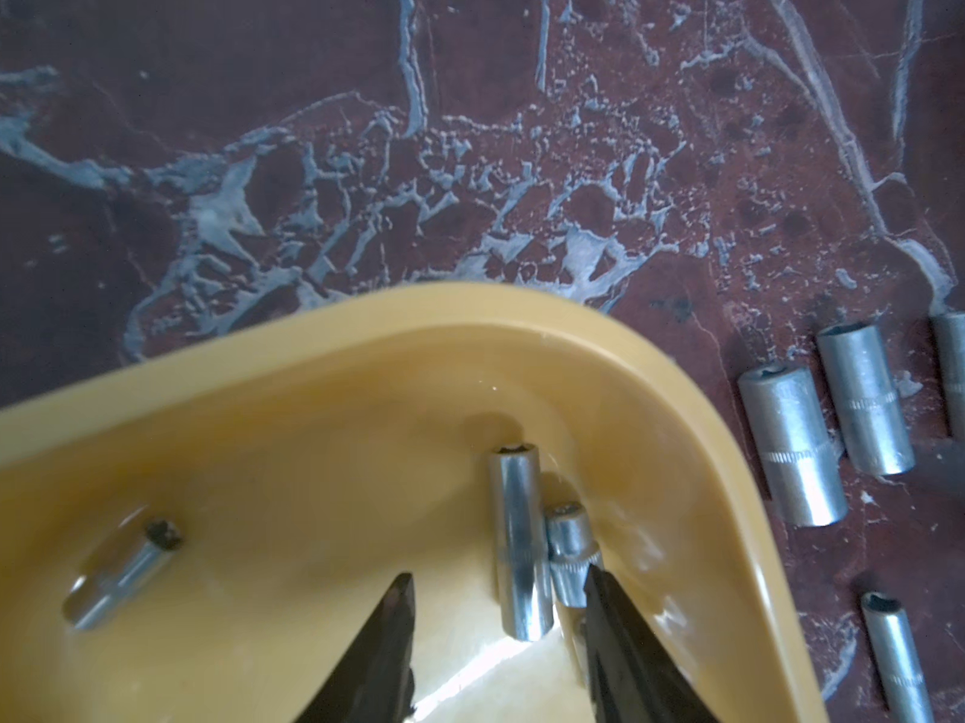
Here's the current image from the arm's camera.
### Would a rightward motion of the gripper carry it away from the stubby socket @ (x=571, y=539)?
no

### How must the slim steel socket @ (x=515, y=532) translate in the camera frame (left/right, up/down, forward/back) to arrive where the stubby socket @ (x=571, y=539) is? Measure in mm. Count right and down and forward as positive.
(+16, +3, +2)

